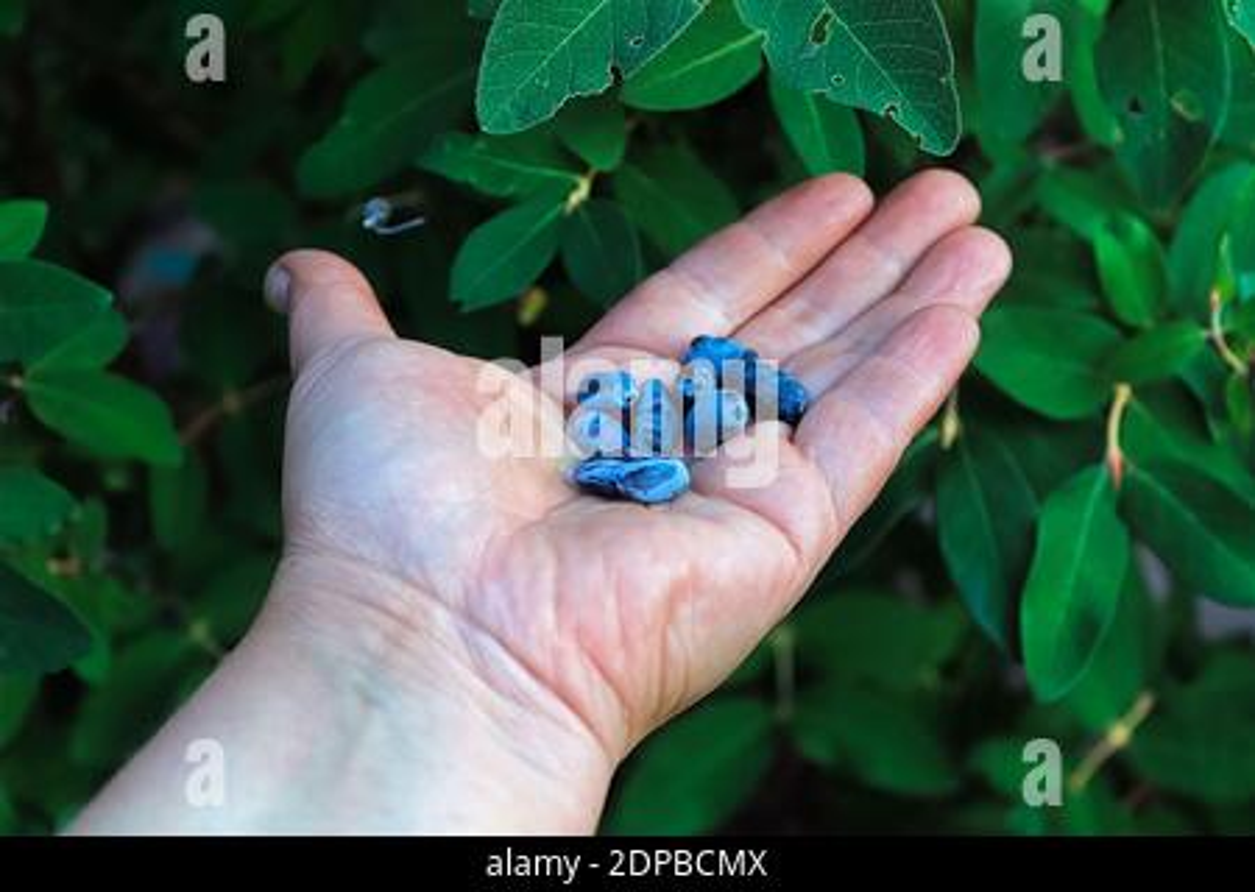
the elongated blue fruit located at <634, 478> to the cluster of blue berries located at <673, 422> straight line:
38 millimeters
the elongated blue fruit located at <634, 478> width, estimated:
9 millimeters
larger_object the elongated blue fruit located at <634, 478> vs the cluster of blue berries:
the cluster of blue berries
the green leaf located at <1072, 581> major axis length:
54 millimeters
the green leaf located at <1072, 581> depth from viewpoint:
604 millimeters
